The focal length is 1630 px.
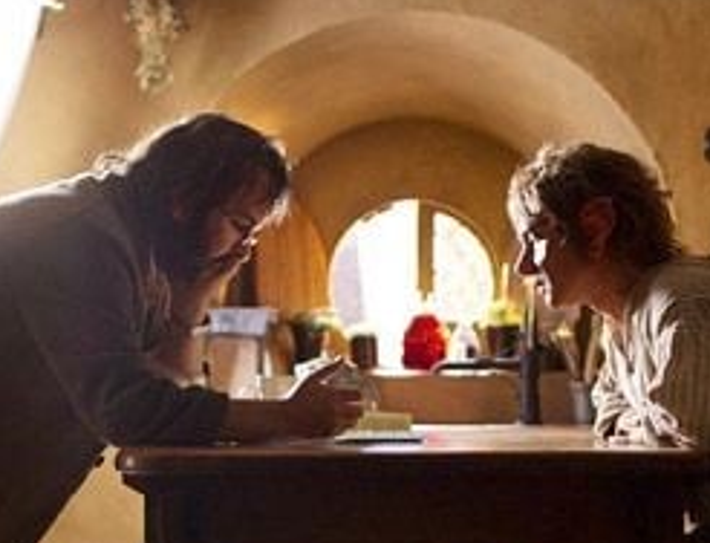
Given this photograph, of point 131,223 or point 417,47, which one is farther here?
point 417,47

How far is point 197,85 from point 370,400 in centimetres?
222

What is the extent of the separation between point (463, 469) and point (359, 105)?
5.06 meters

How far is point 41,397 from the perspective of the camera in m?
3.27

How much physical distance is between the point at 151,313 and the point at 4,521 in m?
0.53

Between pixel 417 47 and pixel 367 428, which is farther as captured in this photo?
pixel 417 47

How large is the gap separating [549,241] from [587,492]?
730 millimetres

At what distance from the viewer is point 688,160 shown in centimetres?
609

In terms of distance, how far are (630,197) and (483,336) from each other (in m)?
3.81

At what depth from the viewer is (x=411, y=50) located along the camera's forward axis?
22.5 ft

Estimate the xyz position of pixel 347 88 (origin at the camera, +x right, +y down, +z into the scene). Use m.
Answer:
(-0.03, -0.81, 7.33)

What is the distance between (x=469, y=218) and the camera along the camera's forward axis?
832 cm

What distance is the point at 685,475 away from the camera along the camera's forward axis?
2840 mm

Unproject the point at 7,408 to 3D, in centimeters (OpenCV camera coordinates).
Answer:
(-67, 27, 326)

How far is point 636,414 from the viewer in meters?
3.41

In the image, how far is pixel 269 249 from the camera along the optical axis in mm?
7889

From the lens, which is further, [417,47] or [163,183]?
[417,47]

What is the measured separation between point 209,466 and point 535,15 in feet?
12.3

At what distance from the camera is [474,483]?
2.92 m

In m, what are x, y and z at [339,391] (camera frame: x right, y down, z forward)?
(-0.03, 0.24, 3.23)

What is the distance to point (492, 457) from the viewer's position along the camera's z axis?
2.78 m
